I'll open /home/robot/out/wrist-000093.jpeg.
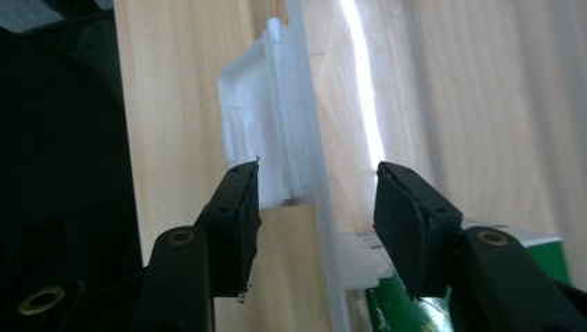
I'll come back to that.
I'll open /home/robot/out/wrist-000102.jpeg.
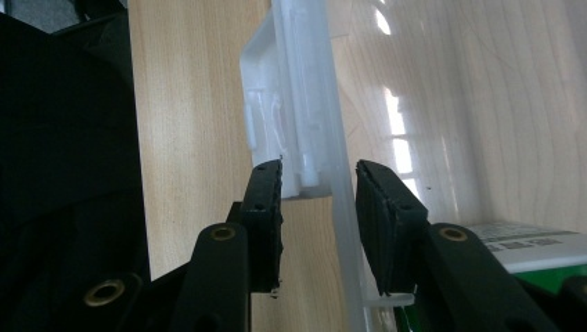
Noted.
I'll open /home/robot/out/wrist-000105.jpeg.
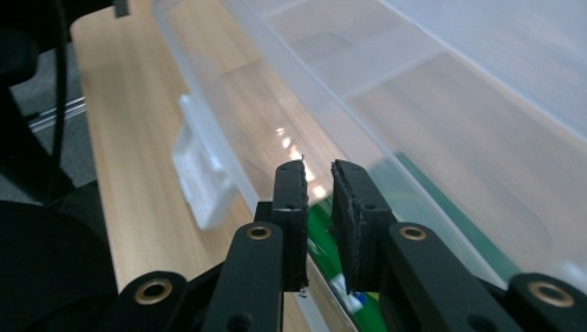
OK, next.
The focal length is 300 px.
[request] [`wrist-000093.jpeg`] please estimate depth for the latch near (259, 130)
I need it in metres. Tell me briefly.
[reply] Somewhere near 0.135 m.
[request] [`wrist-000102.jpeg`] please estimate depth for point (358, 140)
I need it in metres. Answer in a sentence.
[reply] Point (358, 140) sits about 0.174 m away.
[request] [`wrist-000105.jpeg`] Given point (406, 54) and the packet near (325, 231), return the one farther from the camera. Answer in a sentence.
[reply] The more distant is point (406, 54).
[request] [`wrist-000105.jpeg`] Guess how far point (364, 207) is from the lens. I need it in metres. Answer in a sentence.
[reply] It's about 0.077 m away.
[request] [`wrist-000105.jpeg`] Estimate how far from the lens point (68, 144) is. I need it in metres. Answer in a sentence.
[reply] It's about 1.111 m away.
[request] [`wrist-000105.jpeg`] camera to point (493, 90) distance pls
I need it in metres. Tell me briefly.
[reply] Roughly 0.287 m.
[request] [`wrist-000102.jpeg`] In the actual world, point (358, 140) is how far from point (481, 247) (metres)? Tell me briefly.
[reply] approx 0.114 m
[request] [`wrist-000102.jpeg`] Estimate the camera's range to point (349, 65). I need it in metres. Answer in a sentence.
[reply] It's 0.179 m away.
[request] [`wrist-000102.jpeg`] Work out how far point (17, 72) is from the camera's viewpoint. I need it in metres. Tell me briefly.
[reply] Somewhere near 0.199 m.
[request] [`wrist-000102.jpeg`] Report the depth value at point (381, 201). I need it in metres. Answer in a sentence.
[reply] Point (381, 201) sits about 0.077 m away.
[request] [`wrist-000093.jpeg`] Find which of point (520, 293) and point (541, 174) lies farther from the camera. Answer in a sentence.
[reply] The farther one is point (541, 174).
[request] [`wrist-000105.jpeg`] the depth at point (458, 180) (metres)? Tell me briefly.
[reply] Close to 0.240 m.
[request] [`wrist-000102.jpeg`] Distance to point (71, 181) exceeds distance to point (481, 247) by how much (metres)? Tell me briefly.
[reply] Roughly 0.136 m.
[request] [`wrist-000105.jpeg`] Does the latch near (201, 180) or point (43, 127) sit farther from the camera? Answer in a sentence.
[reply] Point (43, 127) is deeper.
